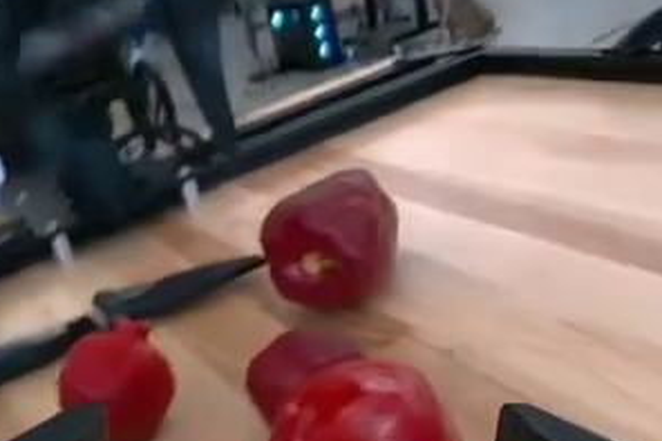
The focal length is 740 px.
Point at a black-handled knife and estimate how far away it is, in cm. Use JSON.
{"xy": [7, 361], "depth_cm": 37.6}
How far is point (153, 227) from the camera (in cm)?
53.3
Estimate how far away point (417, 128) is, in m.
0.577
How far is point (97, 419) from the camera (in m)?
0.101
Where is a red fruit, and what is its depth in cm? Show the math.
Position in the image: (117, 374)
Edge pixels: (76, 343), (165, 413)
Apparent span = √((165 − 76)² + (413 − 343)²) = 113 px
Physical span ≈ 4.5 cm
Depth = focal length × physical span / apparent span = 740 × 4.5 / 113 = 29.5 cm
